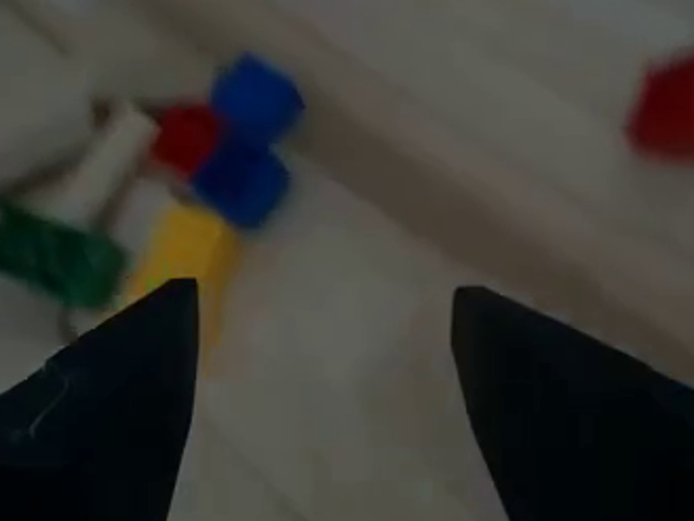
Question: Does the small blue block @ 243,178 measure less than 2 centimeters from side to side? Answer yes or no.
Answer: No.

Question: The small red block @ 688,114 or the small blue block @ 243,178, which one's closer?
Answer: The small red block.

